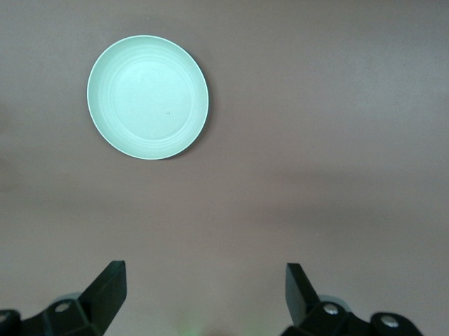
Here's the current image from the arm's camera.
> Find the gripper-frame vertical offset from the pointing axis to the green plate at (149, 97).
up: 15.6 cm
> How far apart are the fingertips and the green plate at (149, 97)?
43.7 cm
